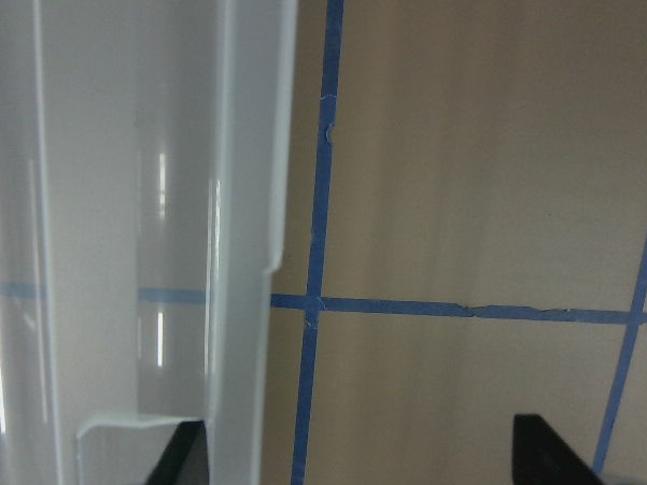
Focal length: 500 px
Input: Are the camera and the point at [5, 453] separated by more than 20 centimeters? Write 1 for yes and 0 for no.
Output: 1
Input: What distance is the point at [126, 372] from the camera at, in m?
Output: Roughly 0.343 meters.
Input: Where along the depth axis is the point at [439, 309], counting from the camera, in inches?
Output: Looks like 13.9 inches.
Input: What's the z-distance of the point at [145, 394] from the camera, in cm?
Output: I'd say 34.9 centimeters.
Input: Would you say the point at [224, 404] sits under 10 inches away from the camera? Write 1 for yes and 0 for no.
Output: 0
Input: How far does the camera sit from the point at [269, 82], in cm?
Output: Looks like 30.7 centimeters.
